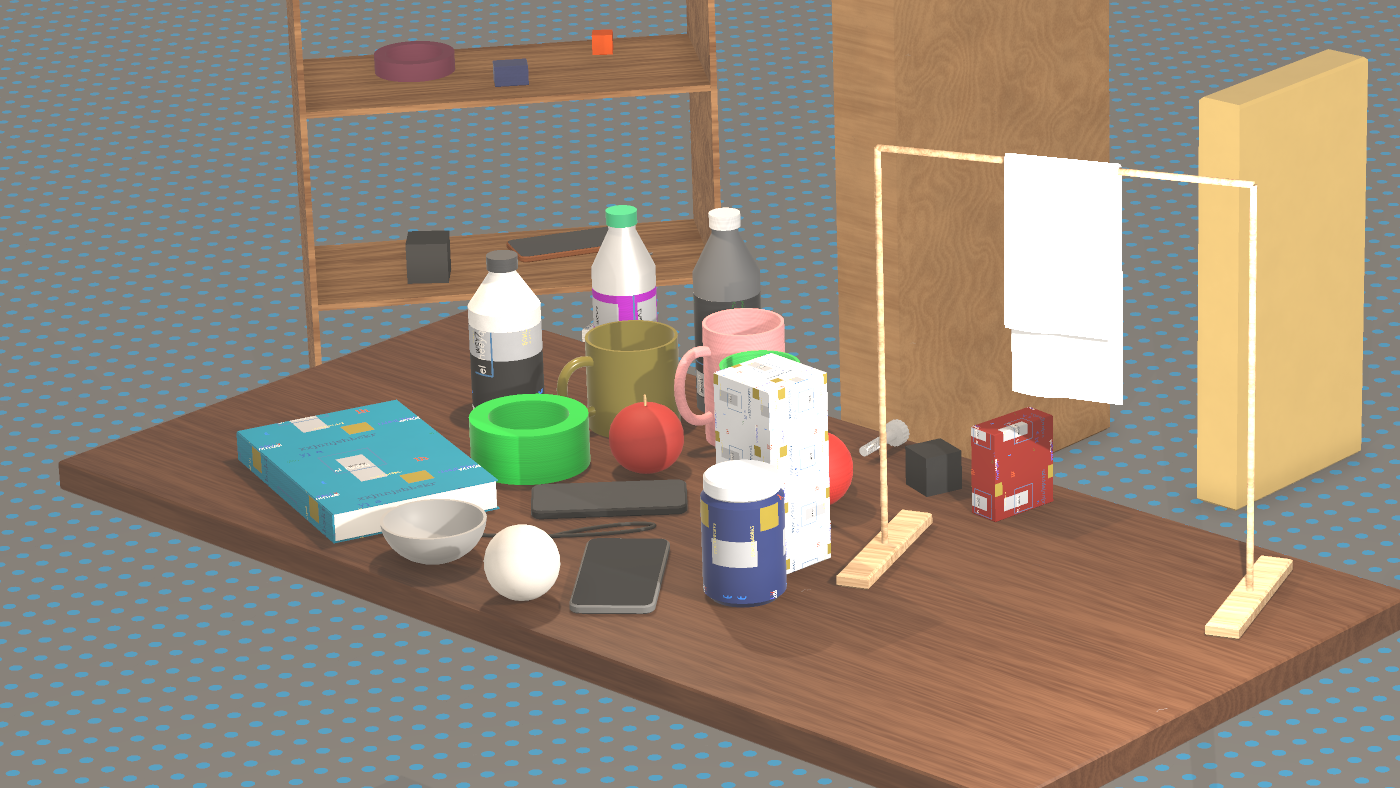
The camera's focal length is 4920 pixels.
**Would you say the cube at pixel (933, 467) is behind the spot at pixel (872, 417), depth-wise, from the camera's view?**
nope

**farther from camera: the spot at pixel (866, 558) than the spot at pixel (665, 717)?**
nope

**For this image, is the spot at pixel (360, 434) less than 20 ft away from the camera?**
yep

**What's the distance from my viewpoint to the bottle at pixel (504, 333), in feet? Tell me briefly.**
From where the picture was taken, the bottle at pixel (504, 333) is about 15.2 ft away.

